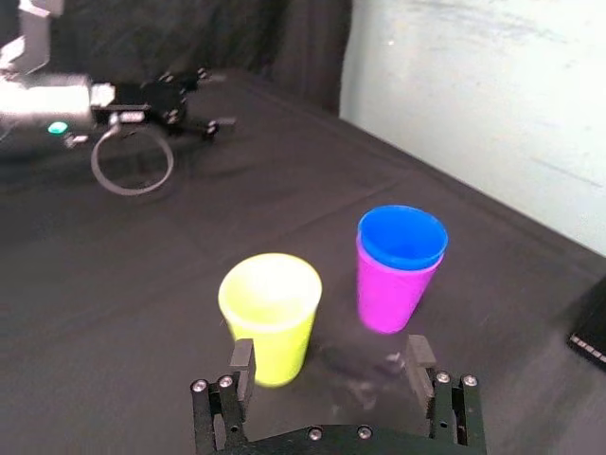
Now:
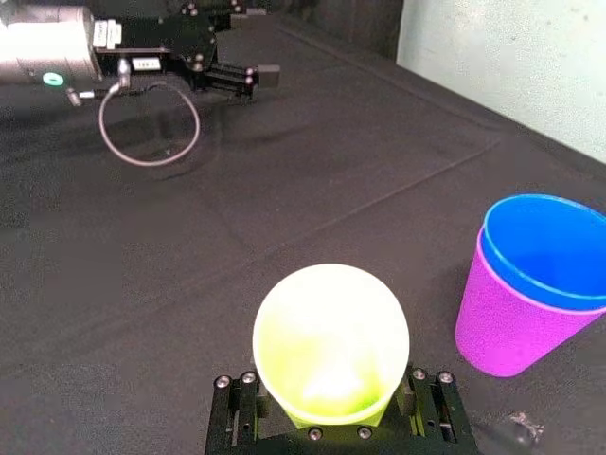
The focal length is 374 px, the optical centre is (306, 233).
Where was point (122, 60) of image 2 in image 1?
[113, 114]
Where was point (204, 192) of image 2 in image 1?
[176, 215]
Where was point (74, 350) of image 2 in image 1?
[76, 328]
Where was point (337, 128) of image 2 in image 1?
[284, 166]
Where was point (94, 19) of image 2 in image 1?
[93, 83]
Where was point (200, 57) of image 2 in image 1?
[175, 112]
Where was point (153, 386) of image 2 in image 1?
[140, 349]
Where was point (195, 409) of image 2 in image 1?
[171, 362]
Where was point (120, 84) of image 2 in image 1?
[112, 131]
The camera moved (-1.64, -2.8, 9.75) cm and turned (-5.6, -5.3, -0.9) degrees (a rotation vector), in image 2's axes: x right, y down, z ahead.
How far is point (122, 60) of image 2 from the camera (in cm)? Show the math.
In image 1: (113, 114)
Lens distortion: small
Corrected for the turn = (113, 114) rotated by (5.6, 5.3, 0.9) degrees = (151, 76)
Disparity in x = 151 - 122 = 29 px
Pixels from centre = 151 - 306 = -155 px
Depth = (focal length * move right - pixels from centre * move ahead) / disparity = (374 * (-1.64) - (-155) * 9.75) / 29 = (-613.36 - (-1511.25)) / 29 = 897.89 / 29 = 31.0 cm
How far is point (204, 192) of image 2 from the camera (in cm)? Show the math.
In image 1: (176, 215)
Lens distortion: small
Corrected for the turn = (176, 215) rotated by (5.6, 5.3, 0.9) degrees = (213, 177)
Disparity in y = 177 - 192 = -15 px
Pixels from centre = 177 - 233 = -56 px
Depth = (focal length * move down - pixels from centre * move ahead) / disparity = (374 * (-2.8) - (-56) * 9.75) / (-15) = (-1047.2 - (-546)) / (-15) = -501.2 / (-15) = 33.4 cm
